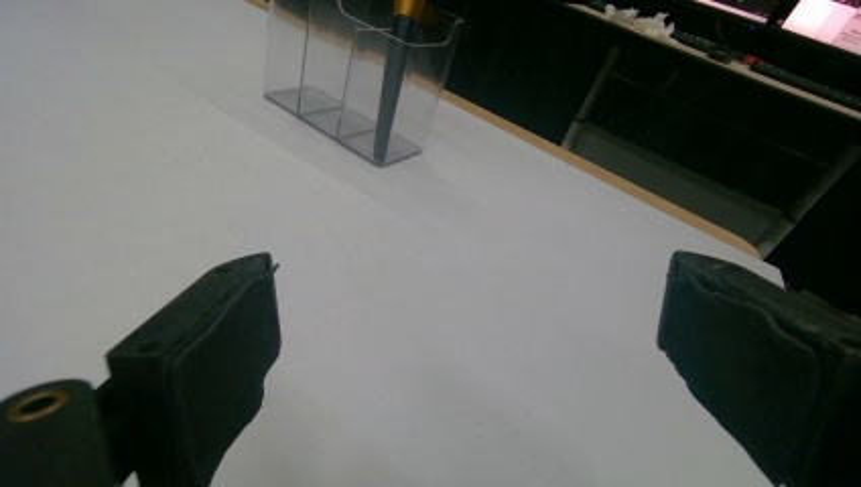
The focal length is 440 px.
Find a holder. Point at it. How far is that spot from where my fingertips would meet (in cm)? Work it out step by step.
Where the fingertips would meet: pixel (464, 269), depth ≈ 11.2 cm
Holder: pixel (356, 74), depth ≈ 29.2 cm
Ahead = object depth - fingertip depth = 29.2 - 11.2 = 18.0 cm
Right of the fingertips ≈ -5.7 cm
Down from the fingertips ≈ -11.9 cm
Straight-line distance = √(ahead² + right² + down²) = √(18.0² + (-5.7)² + (-11.9)²) = 22.3 cm
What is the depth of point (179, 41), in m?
0.40
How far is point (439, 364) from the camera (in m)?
0.20
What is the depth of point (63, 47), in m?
0.32
